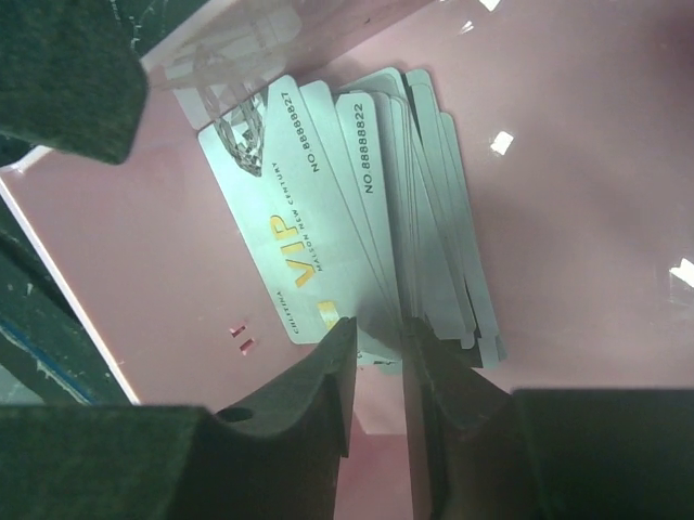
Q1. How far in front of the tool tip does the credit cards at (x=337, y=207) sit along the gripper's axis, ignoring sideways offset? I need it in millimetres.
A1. 28

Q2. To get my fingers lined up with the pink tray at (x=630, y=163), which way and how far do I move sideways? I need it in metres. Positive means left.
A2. -0.072

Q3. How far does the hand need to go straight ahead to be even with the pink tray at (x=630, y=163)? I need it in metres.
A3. 0.015

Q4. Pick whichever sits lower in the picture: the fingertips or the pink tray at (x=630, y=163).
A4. The fingertips

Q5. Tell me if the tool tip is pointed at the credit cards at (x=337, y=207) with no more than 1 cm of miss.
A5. No

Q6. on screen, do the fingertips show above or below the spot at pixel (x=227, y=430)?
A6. Above

